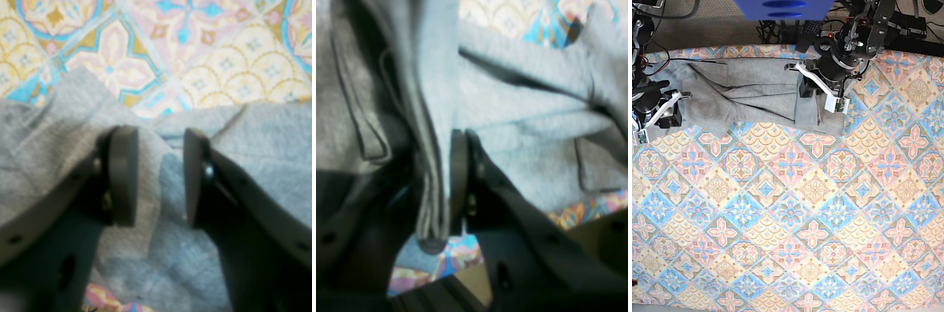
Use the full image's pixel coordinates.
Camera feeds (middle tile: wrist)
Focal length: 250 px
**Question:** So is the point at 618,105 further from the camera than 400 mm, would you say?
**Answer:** no

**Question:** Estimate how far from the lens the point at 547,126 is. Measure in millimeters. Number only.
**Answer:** 215

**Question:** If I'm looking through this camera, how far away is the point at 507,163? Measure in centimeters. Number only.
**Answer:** 21.9

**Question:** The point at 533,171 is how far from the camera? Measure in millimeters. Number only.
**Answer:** 237

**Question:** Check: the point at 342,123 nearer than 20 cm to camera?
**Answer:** yes

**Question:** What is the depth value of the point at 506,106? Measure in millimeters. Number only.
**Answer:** 194

